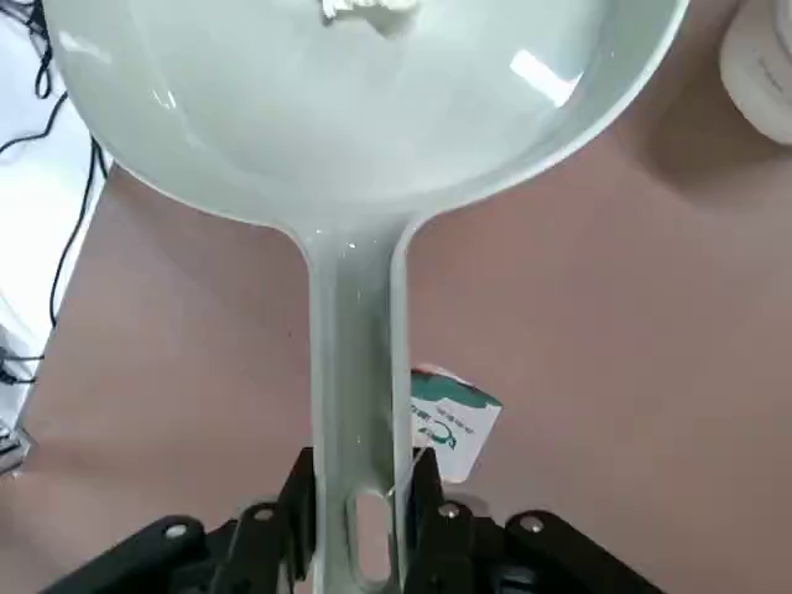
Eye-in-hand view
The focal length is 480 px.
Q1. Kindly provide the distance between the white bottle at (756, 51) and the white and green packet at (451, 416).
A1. In the real scene, the white bottle at (756, 51) and the white and green packet at (451, 416) are separated by 37.1 cm, point to point.

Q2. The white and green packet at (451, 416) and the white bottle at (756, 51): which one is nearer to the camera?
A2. Between the white and green packet at (451, 416) and the white bottle at (756, 51), the one more in the foreground is the white bottle.

